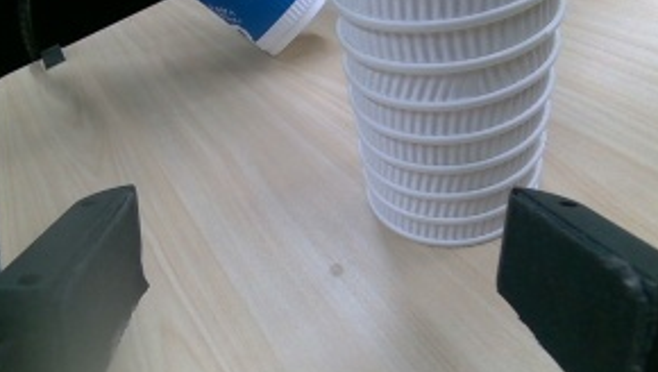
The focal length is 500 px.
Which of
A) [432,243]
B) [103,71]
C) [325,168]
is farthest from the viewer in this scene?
[103,71]

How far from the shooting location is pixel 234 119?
1.060 feet

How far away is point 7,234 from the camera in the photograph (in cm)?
28.3

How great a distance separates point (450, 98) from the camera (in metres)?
0.17

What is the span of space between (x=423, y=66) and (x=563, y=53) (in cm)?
18.6

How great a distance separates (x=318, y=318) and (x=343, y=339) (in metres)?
0.01

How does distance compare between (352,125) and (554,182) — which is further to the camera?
(352,125)

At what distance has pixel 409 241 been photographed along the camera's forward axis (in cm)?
23.0

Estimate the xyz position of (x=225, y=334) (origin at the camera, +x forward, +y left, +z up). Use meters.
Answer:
(0.210, 0.045, -0.064)

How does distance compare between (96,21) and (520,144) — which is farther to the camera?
(96,21)

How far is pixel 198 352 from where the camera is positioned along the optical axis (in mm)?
205

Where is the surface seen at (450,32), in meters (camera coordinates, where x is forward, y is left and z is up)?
(0.156, -0.037, 0.047)

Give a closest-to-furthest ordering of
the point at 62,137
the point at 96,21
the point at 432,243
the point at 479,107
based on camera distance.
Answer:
the point at 479,107 → the point at 432,243 → the point at 62,137 → the point at 96,21

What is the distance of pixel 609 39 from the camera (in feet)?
1.02

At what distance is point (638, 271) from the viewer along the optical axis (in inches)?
2.87

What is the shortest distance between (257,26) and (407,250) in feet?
0.62

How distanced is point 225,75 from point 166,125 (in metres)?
0.06

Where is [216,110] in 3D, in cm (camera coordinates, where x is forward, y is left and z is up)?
(33.7, 7.9, 5.3)

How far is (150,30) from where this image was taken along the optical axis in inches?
17.99

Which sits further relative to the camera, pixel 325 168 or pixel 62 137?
pixel 62 137

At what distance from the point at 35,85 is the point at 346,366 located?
1.312ft

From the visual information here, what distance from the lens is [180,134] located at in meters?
0.32

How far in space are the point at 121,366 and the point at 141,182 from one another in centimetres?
12.2
